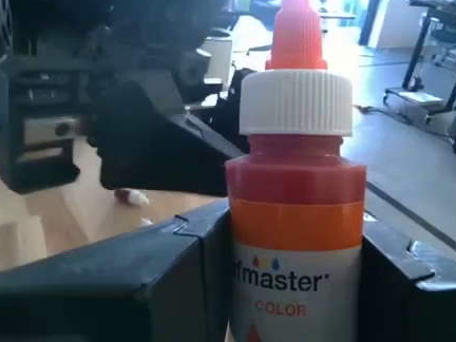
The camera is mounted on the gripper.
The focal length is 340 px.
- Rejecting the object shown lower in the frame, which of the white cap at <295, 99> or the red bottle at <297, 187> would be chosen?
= the white cap
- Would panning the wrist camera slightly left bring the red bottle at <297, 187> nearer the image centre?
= no
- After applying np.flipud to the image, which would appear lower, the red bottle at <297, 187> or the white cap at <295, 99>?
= the white cap
